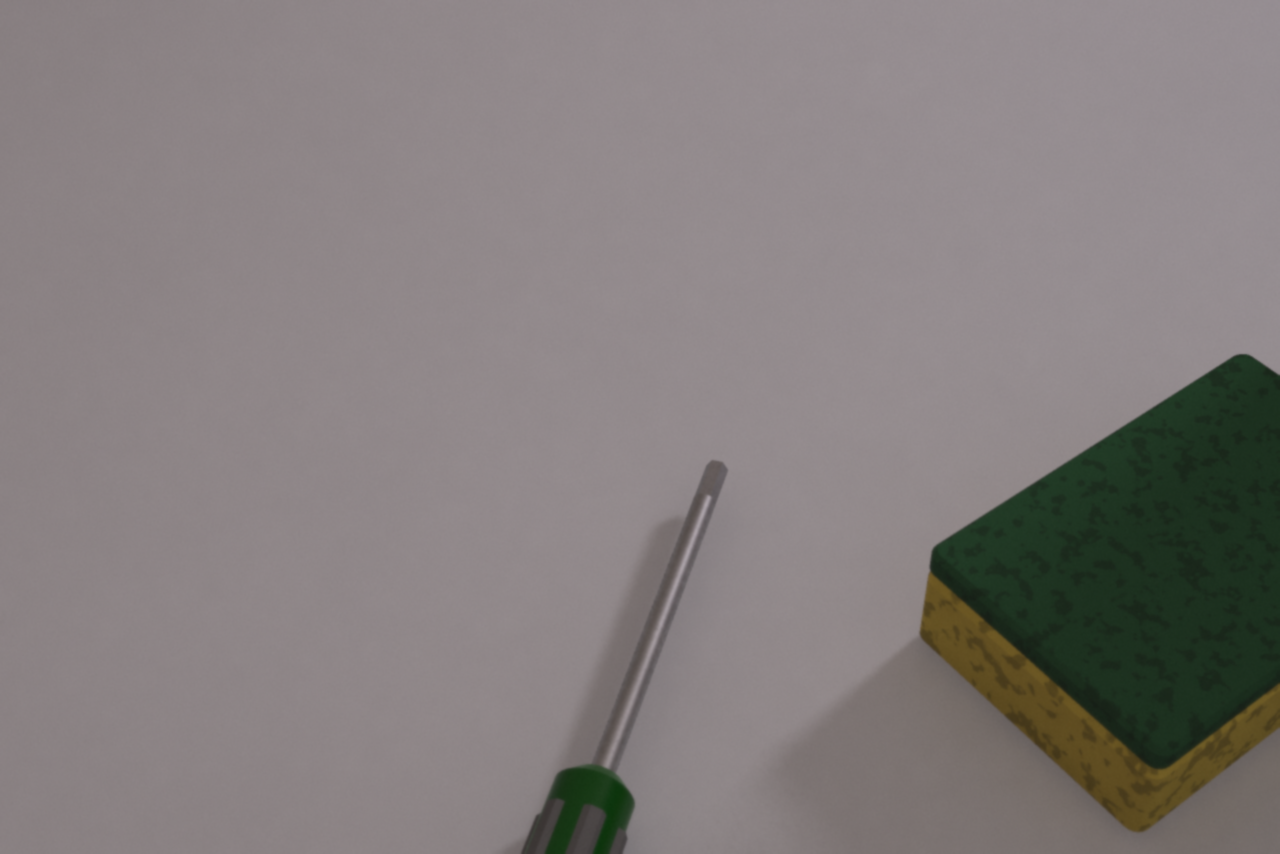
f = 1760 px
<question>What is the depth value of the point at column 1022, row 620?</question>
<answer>Close to 0.310 m.</answer>
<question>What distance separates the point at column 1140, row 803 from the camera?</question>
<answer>The point at column 1140, row 803 sits about 0.302 m away.</answer>
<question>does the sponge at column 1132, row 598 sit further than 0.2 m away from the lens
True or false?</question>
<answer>true</answer>
